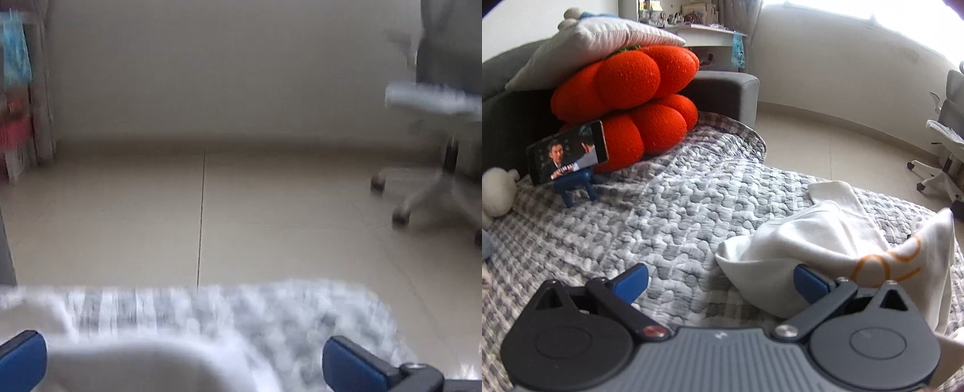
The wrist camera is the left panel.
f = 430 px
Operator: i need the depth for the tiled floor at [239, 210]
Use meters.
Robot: 1.57 metres.
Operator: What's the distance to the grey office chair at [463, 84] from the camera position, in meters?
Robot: 1.53 metres.
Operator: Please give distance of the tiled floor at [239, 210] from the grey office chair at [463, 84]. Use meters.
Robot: 1.05 metres.
